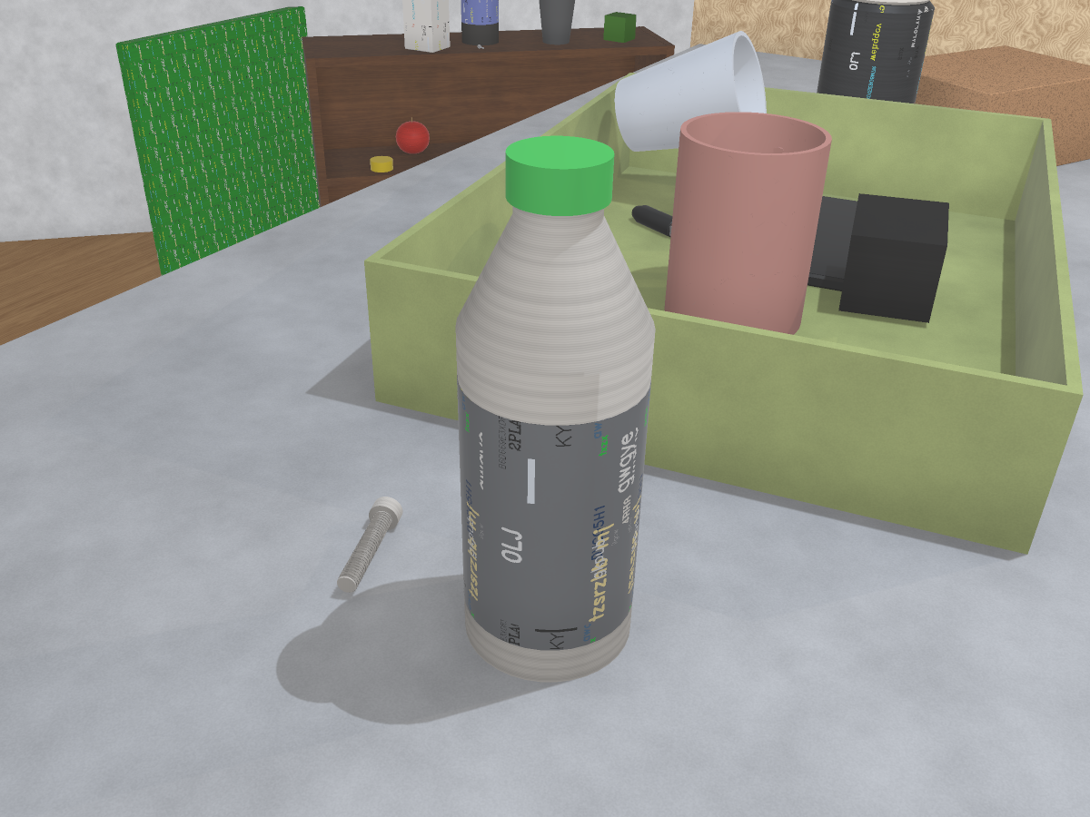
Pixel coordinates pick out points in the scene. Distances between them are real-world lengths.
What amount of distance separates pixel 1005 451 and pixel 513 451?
0.208m

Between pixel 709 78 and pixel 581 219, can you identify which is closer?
pixel 581 219

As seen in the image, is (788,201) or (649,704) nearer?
(649,704)

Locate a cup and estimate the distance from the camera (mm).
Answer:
[688, 92], 656 mm

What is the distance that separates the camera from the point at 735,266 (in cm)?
52.3

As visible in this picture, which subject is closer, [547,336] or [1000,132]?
[547,336]

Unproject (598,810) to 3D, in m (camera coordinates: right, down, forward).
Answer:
(0.016, 0.120, 0.299)

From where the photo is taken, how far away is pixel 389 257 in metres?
0.468

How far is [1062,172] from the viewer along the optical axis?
82.4 centimetres

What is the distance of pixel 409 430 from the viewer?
18.69 inches

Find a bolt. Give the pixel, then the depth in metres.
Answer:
[370, 542], 0.389 metres

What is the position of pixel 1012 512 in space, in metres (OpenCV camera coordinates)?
(0.185, 0.041, 0.398)

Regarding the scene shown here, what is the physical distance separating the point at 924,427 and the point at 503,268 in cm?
20.1

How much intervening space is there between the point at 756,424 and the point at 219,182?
102.69 inches

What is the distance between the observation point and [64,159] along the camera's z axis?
9.504 ft

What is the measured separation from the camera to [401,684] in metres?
0.340

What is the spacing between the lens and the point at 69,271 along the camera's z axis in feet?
9.188

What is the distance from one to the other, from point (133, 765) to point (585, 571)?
5.98 inches

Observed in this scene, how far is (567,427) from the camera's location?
0.945ft
